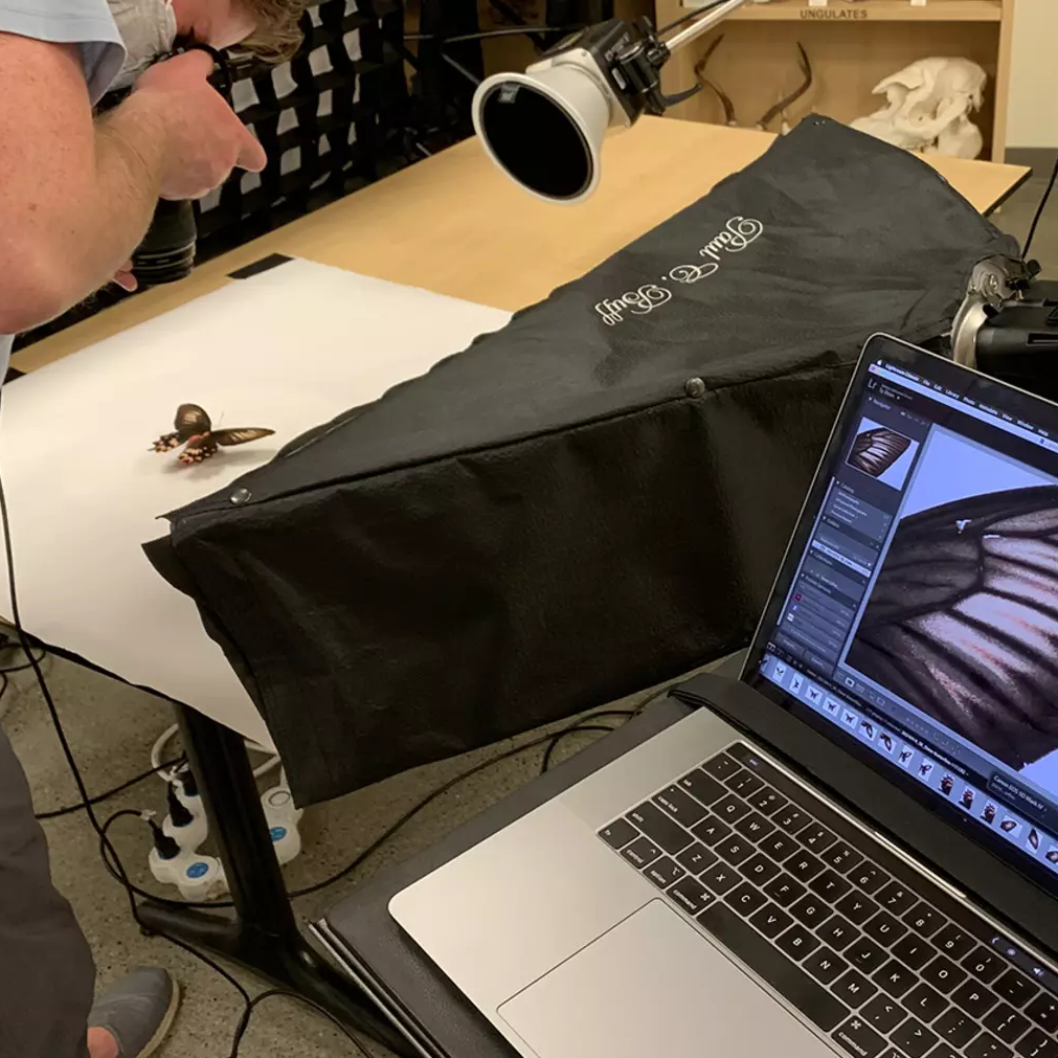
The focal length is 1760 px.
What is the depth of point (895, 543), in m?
0.90
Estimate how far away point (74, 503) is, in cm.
119.9
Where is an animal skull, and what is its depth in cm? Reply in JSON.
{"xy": [930, 108], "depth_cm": 278.6}
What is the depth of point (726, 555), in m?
1.16
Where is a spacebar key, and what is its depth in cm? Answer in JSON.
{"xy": [774, 967], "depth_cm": 84.0}
